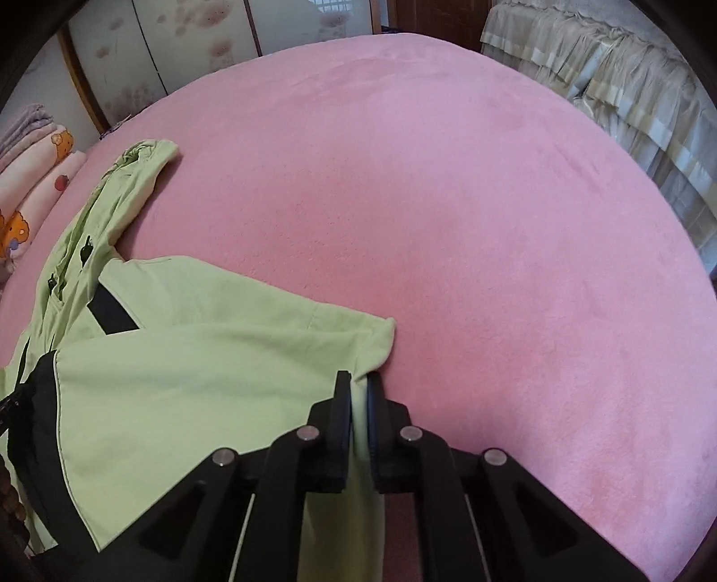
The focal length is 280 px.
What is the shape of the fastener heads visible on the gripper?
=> They are round.
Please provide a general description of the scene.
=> A black two-jaw gripper is positioned at a light green garment with black sections, which lies on a broad pink, soft-looking surface. Folded, patterned fabrics are stacked at the left, while panels with reddish-brown blotches and a pale ruffled fabric are visible in the background.
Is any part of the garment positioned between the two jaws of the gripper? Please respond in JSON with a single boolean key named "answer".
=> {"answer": true}
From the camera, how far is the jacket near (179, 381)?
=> 4.3 inches
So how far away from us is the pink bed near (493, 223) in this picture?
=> 5.4 inches
